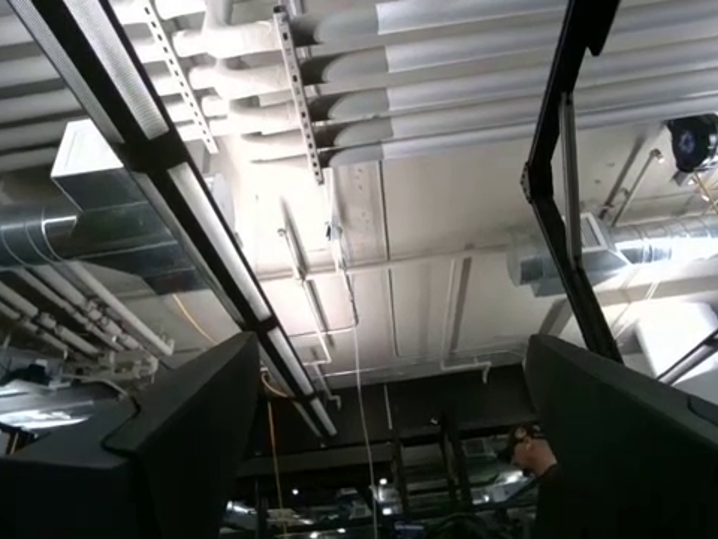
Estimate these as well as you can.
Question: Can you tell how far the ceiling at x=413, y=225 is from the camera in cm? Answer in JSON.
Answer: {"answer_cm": 296}

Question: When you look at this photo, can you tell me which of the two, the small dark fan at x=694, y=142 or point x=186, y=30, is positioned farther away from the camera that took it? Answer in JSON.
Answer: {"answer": "small dark fan at x=694, y=142"}

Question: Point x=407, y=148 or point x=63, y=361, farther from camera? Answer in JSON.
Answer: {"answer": "point x=63, y=361"}

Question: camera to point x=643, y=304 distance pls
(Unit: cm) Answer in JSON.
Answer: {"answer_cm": 360}

